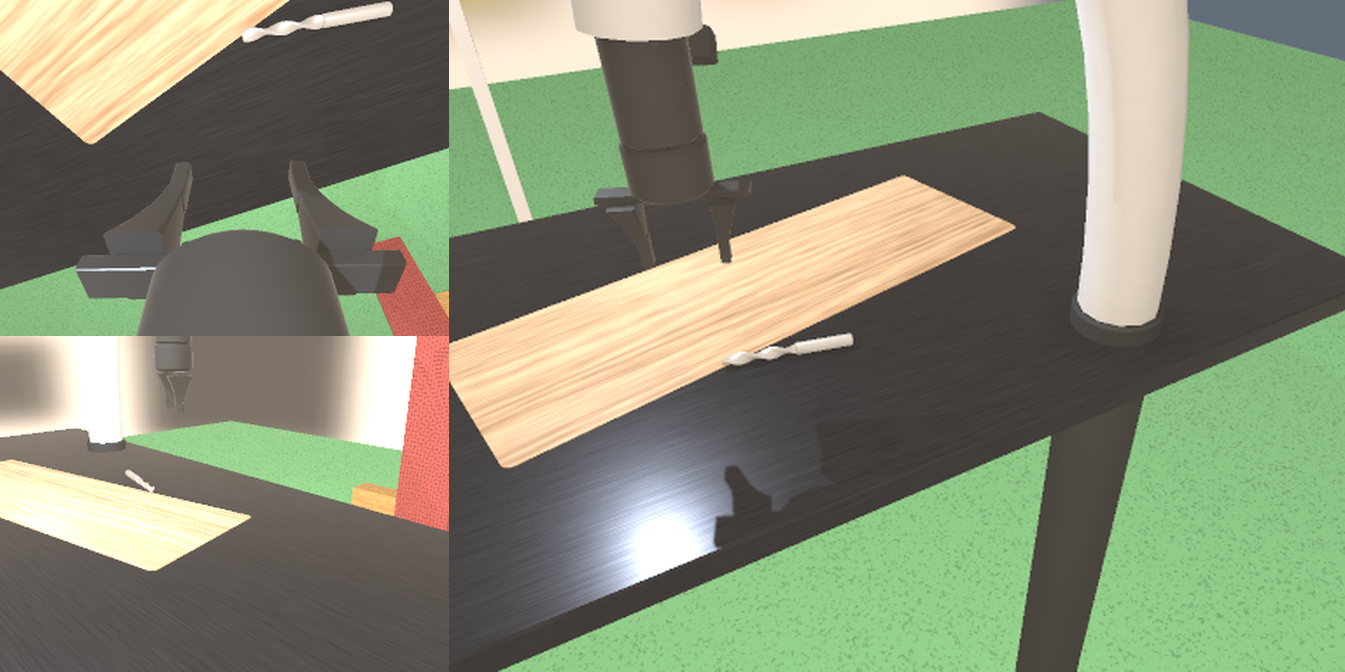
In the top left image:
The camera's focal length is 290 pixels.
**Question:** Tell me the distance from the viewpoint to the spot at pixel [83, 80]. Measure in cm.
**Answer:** Approx. 27.1 cm

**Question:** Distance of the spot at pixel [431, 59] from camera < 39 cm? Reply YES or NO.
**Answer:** YES

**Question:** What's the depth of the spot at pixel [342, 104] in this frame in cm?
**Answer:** Approx. 27.5 cm

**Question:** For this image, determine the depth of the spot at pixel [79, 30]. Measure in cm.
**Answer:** Approx. 24.3 cm

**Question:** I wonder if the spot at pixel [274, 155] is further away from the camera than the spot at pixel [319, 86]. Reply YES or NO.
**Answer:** YES

